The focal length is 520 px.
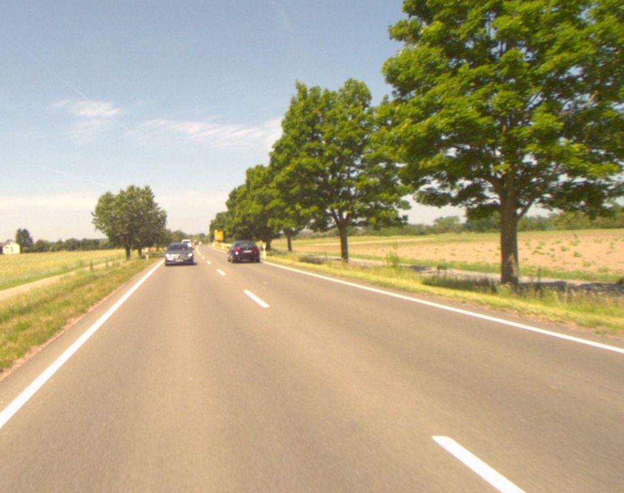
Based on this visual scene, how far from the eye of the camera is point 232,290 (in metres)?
17.0

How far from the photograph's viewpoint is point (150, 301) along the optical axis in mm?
13934

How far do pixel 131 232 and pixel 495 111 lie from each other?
41323 millimetres

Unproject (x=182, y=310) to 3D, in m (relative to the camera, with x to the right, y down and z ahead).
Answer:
(-3.17, 1.55, 12.19)

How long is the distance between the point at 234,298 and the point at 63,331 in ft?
20.3

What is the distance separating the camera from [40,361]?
6.78 meters

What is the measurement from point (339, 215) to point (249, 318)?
21.8 meters

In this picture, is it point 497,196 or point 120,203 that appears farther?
point 120,203

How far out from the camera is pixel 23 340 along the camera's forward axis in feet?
27.4

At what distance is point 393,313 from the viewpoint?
11.9m

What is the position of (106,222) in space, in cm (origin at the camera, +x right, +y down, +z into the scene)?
(-2049, -233, 4871)

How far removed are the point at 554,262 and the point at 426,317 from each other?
28.3 m

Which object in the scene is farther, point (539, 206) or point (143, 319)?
point (539, 206)

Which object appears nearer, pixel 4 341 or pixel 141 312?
pixel 4 341

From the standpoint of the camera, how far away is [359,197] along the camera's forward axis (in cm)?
3104

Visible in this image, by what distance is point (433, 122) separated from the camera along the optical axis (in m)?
14.4

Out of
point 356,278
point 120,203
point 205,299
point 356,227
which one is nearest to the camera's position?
point 205,299

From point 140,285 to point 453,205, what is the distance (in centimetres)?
1081

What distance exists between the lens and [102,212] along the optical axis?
4917cm

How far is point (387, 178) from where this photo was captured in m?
29.7

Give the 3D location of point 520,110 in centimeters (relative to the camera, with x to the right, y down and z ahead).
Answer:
(451, -315, 1384)

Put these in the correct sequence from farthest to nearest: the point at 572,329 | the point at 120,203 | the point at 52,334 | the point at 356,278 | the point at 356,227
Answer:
the point at 120,203 > the point at 356,227 > the point at 356,278 > the point at 572,329 > the point at 52,334

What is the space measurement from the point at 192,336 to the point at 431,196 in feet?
36.5
